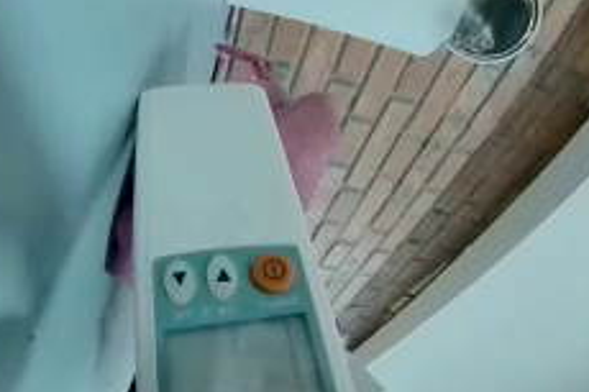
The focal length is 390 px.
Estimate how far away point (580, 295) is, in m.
0.823
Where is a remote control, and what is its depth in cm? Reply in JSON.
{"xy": [234, 326], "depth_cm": 10.0}
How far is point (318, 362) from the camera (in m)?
0.096
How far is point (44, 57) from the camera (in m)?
0.087
